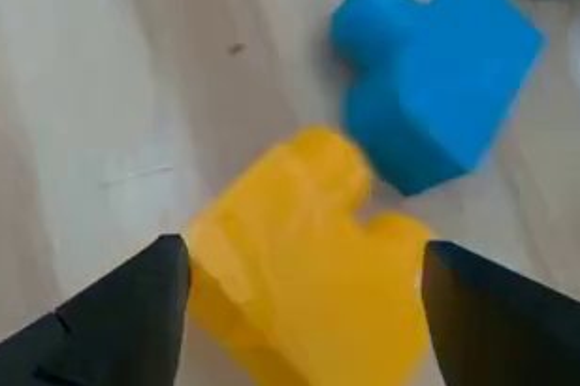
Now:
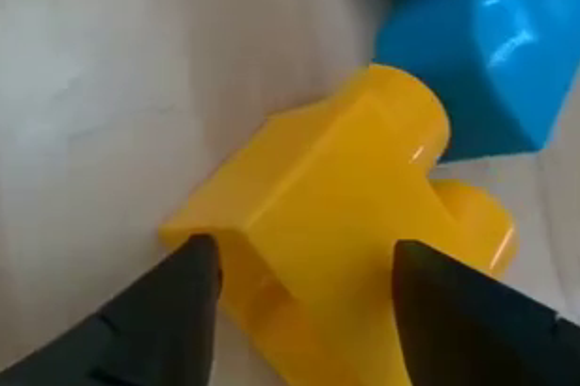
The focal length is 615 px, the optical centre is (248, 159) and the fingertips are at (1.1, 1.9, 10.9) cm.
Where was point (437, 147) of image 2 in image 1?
[361, 188]
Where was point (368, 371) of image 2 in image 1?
[306, 367]
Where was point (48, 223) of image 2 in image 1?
[87, 250]
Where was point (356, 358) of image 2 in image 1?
[297, 358]
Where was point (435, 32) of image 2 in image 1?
[379, 95]
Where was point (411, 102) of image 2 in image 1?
[332, 155]
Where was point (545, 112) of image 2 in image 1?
[474, 144]
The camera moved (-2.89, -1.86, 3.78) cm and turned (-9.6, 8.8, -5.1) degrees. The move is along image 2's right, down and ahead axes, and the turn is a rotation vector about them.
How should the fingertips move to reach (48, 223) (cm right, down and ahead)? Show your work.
Same point in image 1: (87, 250)
Lens distortion: small
Corrected for the turn = (87, 250) rotated by (9.6, -8.8, 5.1) degrees = (-20, 129)
Shift in y = 129 - 223 = -94 px
Pixels from centre = 129 - 159 = -30 px
Depth = (focal length · move down - pixels from centre · move ahead) / shift = (615 · (-1.86) - (-30) · 3.78) / (-94) = (-1143.9 - (-113.4)) / (-94) = -1030.5 / (-94) = 11.0 cm
Right of the camera = (x - centre x) · depth / focal length = (48 - 248) · 11.0 / 615 = -3.6 cm
Down from the camera = (y - centre y) · depth / focal length = (223 - 159) · 11.0 / 615 = 1.1 cm
From the fingertips = (right, down, depth) - fingertips = (-3.6, 1.1, 11.0) - (1.1, 1.9, 10.9) = (-4.7, -0.8, 0.1) cm
Between the fingers? maybe
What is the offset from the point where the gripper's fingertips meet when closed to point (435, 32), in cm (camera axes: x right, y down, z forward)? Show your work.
Same point in image 1: (379, 95)
Lens distortion: small
Corrected for the turn = (379, 95) rotated by (9.6, -8.8, 5.1) degrees = (295, -2)
Shift in x = 295 - 435 = -140 px
Pixels from centre = 295 - 248 = 47 px
Depth = (focal length · move right - pixels from centre · move ahead) / shift = (615 · (-2.89) - 47 · 3.78) / (-140) = (-1777.35 - 177.66) / (-140) = -1955.01 / (-140) = 14.0 cm
Right of the camera = (x - centre x) · depth / focal length = (435 - 248) · 14.0 / 615 = 4.3 cm
Down from the camera = (y - centre y) · depth / focal length = (32 - 159) · 14.0 / 615 = -2.9 cm
From the fingertips = (right, down, depth) - fingertips = (4.3, -2.9, 14.0) - (1.1, 1.9, 10.9) = (3.2, -4.8, 3.1) cm
Between the fingers? no
